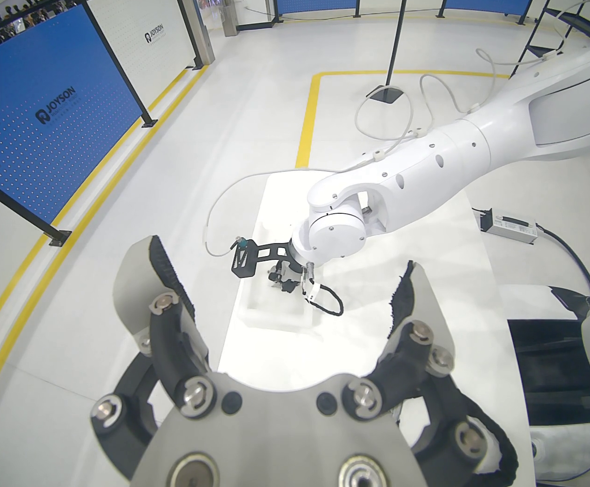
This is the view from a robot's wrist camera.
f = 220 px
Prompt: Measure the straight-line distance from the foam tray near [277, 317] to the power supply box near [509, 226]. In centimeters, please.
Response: ~147.2 centimeters.

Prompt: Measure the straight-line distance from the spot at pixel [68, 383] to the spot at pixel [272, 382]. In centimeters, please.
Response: ~132.0 centimeters.

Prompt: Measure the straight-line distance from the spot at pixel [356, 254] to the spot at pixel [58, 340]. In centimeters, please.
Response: ~167.9 centimeters.

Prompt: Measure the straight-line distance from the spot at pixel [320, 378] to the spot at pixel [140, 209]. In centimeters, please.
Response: ~178.4 centimeters.

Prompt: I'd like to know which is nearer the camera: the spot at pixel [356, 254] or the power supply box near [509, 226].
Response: The spot at pixel [356, 254].

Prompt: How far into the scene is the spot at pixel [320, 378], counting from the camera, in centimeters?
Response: ~43.1 centimeters.

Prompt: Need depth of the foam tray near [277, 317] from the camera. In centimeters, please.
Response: ~49.8 centimeters.

